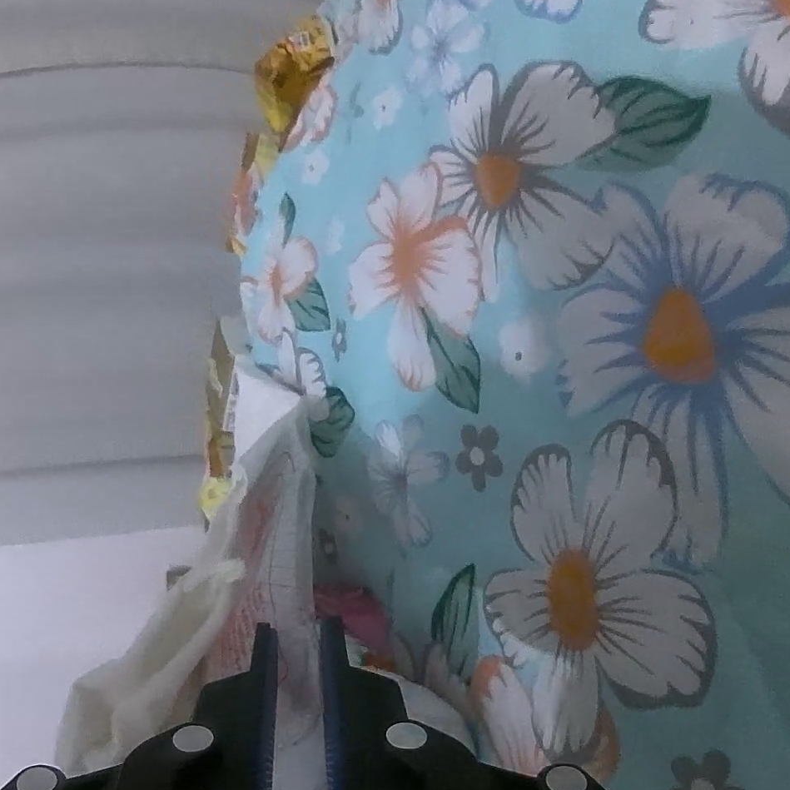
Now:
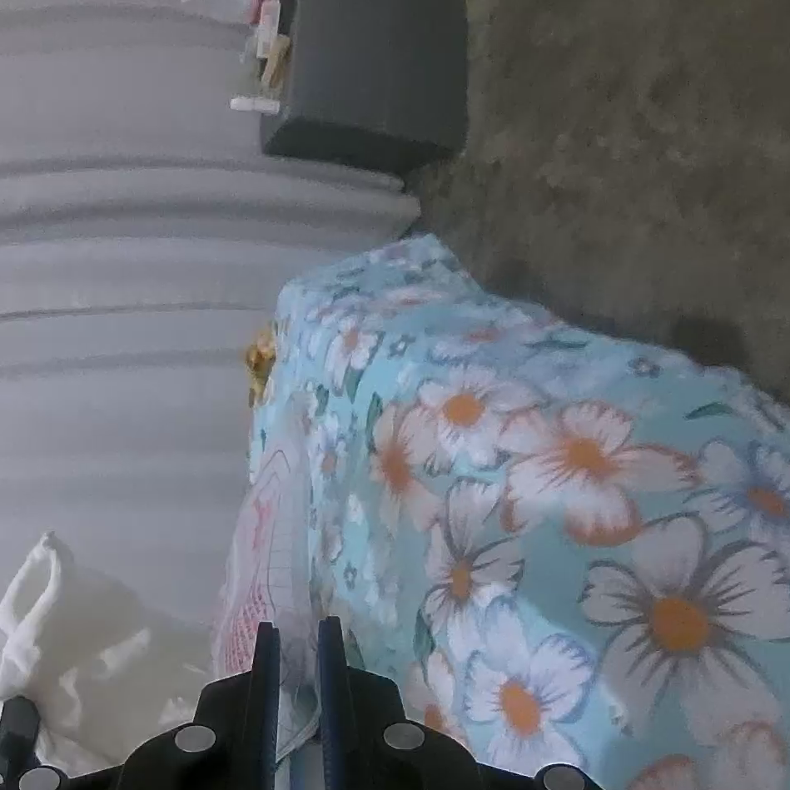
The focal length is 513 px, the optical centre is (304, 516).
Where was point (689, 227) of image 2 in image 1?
out of view
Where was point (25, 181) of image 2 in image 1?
out of view
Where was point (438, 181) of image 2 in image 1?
out of view
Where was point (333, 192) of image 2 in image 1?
out of view
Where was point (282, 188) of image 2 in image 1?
out of view
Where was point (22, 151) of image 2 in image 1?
out of view
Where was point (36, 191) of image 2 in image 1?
out of view
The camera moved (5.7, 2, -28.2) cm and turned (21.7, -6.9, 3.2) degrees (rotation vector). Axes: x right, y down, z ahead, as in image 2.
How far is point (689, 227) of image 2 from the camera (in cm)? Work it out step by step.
Same point in image 1: out of view, so can't triangulate
Depth by eye ≈ 42.4 cm
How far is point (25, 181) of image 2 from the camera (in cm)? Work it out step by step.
Same point in image 1: out of view, so can't triangulate
Depth by eye ≈ 81.7 cm
